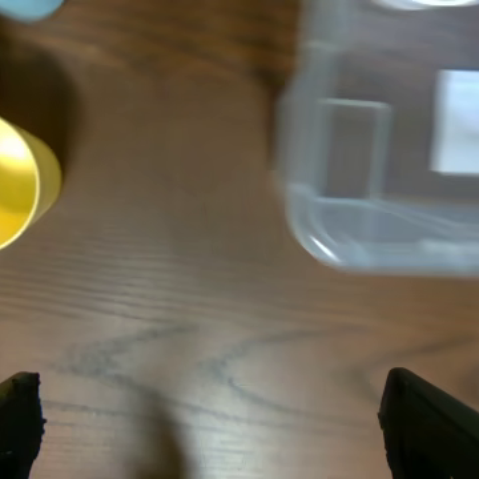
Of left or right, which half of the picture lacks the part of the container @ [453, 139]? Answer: left
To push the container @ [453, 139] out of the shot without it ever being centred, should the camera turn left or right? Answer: left
